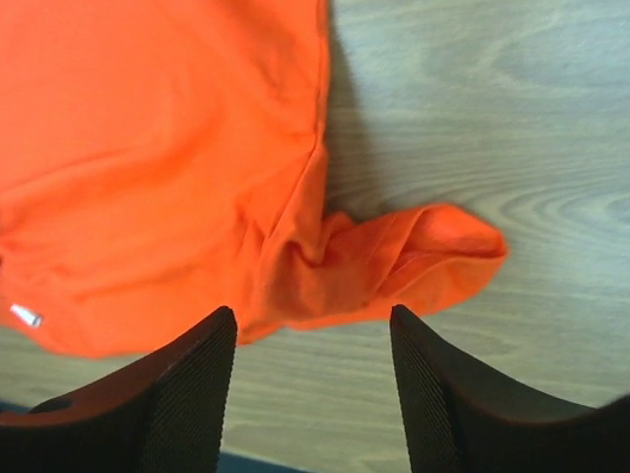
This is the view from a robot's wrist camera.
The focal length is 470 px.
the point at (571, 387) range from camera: 24 centimetres.
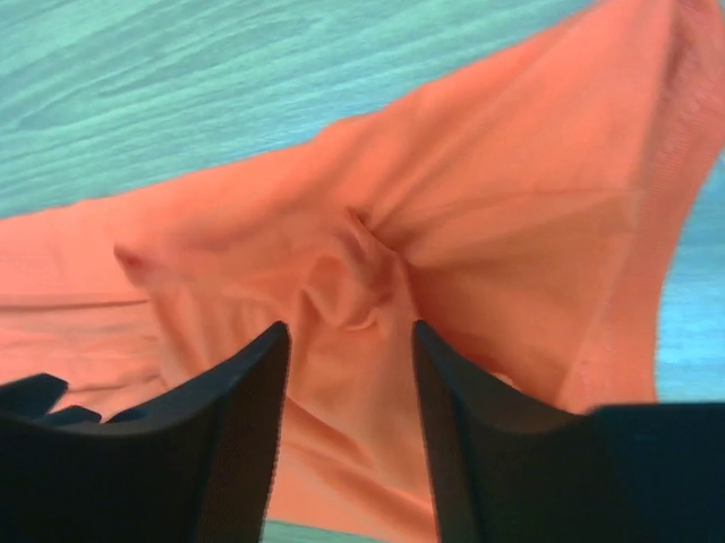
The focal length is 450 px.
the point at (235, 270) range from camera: 23 centimetres.
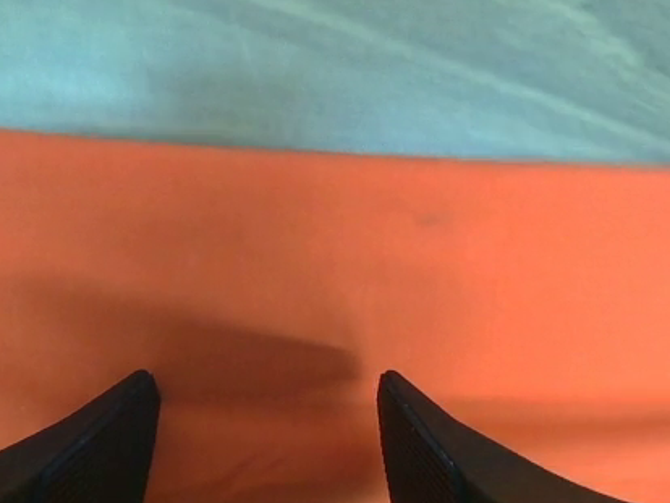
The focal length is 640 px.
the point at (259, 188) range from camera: 15 centimetres.
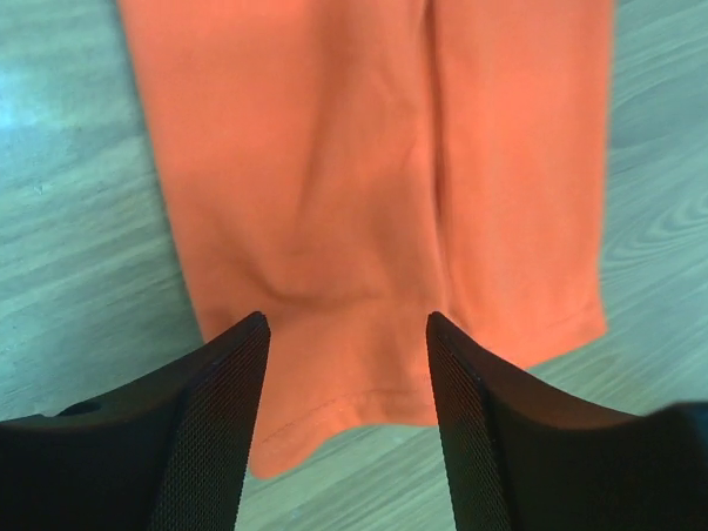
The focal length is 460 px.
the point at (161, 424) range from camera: 7 centimetres.
